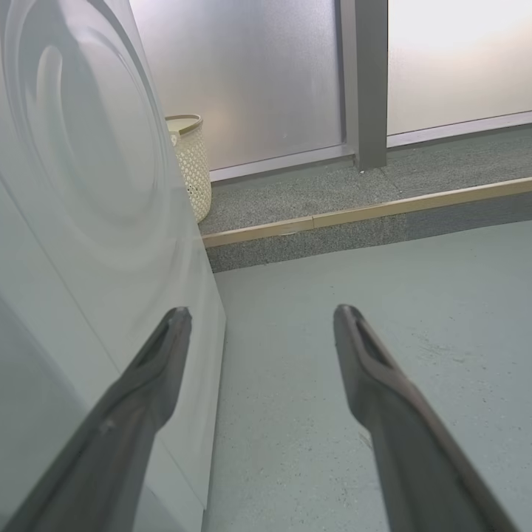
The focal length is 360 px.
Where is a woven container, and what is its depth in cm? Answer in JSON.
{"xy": [190, 157], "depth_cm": 87.7}
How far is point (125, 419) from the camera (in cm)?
7.2
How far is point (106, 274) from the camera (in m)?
0.337
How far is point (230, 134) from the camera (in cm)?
112.2
